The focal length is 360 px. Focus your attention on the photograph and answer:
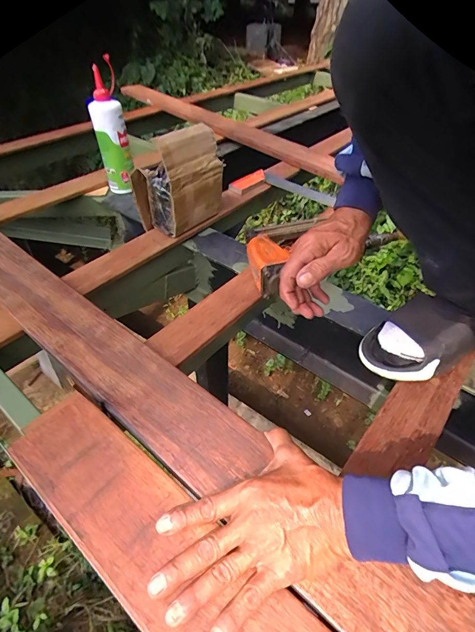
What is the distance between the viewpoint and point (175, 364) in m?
0.463

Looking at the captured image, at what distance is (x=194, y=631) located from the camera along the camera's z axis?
0.259 meters

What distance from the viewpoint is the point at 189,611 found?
26.1 centimetres

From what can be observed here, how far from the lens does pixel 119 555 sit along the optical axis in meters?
0.292

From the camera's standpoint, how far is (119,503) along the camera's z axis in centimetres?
32.3

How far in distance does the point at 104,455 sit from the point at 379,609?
26.7cm

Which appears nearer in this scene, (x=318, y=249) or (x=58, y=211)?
(x=318, y=249)

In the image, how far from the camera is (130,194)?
2.734ft

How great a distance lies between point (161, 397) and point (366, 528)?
0.235 m

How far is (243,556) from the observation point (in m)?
0.276

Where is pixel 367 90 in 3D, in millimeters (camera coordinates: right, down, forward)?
(91, -158, 251)

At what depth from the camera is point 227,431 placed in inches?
14.69

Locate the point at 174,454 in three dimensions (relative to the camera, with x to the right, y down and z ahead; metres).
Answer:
(-0.063, 0.138, 0.354)

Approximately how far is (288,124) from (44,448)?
49.12 inches

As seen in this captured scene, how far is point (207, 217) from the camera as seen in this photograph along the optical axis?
707mm

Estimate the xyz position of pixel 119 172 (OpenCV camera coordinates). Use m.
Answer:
(-0.270, -0.327, 0.815)

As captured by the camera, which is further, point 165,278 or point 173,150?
point 165,278

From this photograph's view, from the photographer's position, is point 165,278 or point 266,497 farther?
point 165,278

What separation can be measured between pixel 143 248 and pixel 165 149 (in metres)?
0.170

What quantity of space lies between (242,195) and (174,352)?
45.9cm

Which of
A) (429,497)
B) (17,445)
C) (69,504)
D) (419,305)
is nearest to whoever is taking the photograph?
(429,497)

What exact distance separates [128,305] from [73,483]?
37.9 centimetres

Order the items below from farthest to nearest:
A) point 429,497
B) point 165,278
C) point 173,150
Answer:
point 165,278 > point 173,150 > point 429,497
